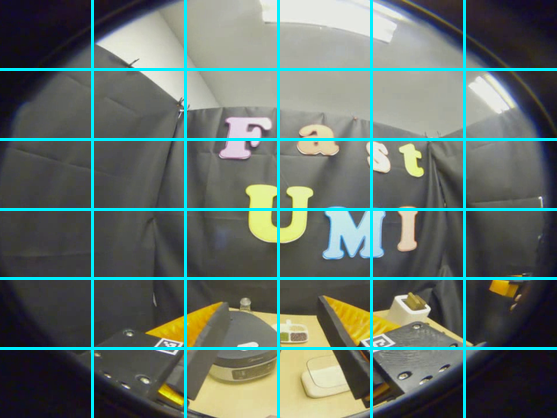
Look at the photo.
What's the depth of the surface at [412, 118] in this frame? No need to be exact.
141 centimetres
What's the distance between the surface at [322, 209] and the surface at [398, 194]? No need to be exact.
55 centimetres
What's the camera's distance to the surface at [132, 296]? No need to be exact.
63 centimetres
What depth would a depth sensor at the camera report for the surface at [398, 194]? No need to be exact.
101 centimetres
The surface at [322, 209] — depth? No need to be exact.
101 centimetres
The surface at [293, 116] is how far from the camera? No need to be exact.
111 centimetres
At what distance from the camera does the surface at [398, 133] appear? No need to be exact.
109 centimetres
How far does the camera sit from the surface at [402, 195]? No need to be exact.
101 centimetres
